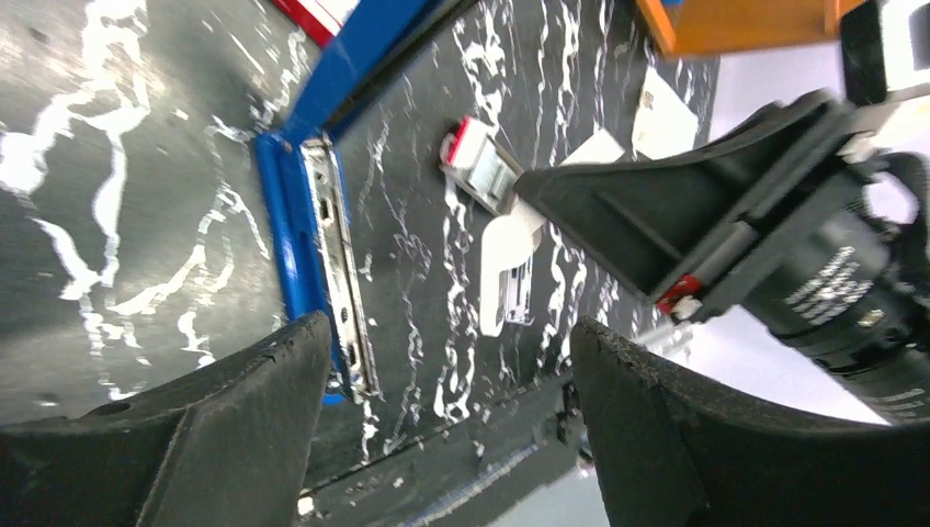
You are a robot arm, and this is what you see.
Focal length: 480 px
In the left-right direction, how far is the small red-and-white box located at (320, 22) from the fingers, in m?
My estimate is 0.062 m to the left.
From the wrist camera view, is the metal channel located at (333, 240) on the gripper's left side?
yes
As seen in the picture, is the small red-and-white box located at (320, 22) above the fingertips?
Yes.
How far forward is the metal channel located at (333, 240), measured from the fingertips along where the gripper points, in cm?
About 7.6 cm, forward only.
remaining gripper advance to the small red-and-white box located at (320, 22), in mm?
149 mm from the fingertips.
